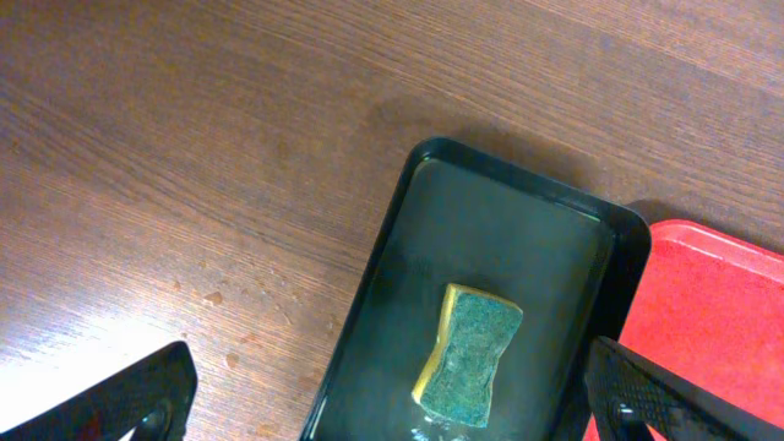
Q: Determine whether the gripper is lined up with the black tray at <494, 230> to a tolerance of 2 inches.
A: No
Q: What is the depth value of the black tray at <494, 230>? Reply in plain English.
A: Estimated at 12.7 inches.
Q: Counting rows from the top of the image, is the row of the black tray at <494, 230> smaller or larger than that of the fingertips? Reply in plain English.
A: The row number is smaller for the black tray at <494, 230>.
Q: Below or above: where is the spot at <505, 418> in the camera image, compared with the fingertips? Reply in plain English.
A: In the camera image, the spot at <505, 418> is below the fingertips.
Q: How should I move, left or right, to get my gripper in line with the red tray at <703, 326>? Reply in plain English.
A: For the red tray at <703, 326>, it's right.
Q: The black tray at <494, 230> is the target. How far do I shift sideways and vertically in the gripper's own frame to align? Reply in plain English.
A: It's 3.2 inches to the right and 3.0 inches down in the gripper's frame.
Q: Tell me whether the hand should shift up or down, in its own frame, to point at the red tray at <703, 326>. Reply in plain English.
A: In the tool frame, pointing straight at the red tray at <703, 326> requires the gripper to move down.
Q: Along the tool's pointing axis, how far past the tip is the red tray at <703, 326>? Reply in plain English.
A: Looks like 7.2 inches.
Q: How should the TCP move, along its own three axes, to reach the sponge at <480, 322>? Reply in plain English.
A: In gripper coordinates, the offset from the fingertips to the sponge at <480, 322> is 2.6 inches to the right, 4.9 inches down and 6.4 inches forward.
